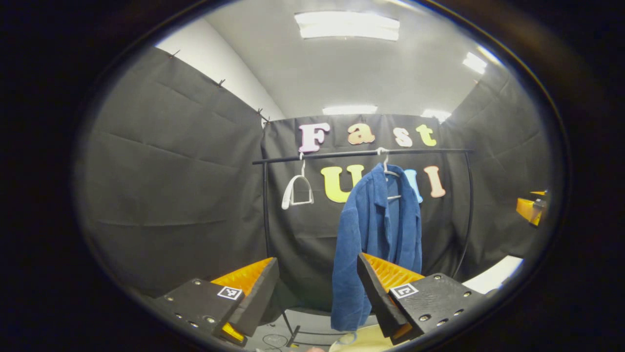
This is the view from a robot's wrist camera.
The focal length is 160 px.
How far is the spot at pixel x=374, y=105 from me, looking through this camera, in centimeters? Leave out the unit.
290.8
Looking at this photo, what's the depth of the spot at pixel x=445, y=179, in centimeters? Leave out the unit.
102.2
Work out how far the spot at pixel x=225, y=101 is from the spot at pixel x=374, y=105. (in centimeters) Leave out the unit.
302.8
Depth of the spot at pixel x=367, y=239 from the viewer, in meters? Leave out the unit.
0.420
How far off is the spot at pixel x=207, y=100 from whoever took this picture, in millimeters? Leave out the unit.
788
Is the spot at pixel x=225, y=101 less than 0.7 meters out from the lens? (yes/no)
no
